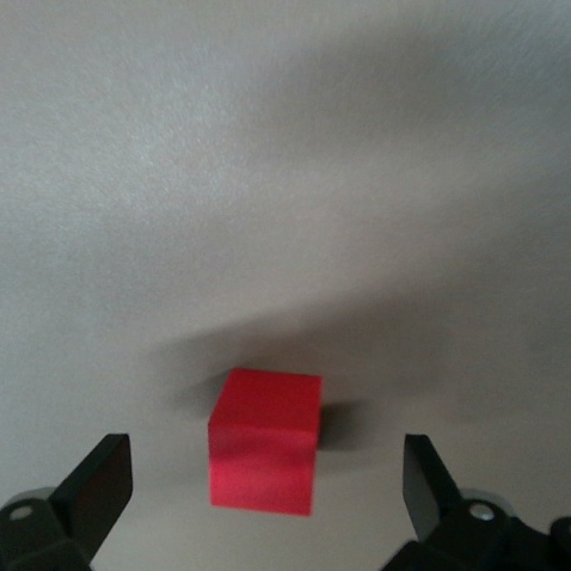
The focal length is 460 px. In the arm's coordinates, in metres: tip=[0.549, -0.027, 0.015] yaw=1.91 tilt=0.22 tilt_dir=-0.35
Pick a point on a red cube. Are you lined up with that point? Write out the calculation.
Red cube: at (265, 416)
Where the gripper would land: (268, 464)
Gap right in the image: about 0.002 m
Gap up in the image: about 0.024 m
Image right, in the arm's axes = (cos(yaw), sin(yaw)) = (cos(1.91), sin(1.91)) = (-0.333, 0.943)
Image up, in the arm's axes = (-sin(yaw), cos(yaw)) = (-0.943, -0.333)
Move = gap right * image right + gap up * image up = 0.002 * (-0.333, 0.943) + 0.024 * (-0.943, -0.333) = (-0.023, -0.006) m
New position = tip + move = (0.549, -0.027) + (-0.023, -0.006) = (0.526, -0.033) m
Distance to move = sqrt((-0.023)^2 + (-0.006)^2) = 0.024 m
Lined up (within 0.02 m)? 0.024 >= 0.02, so no
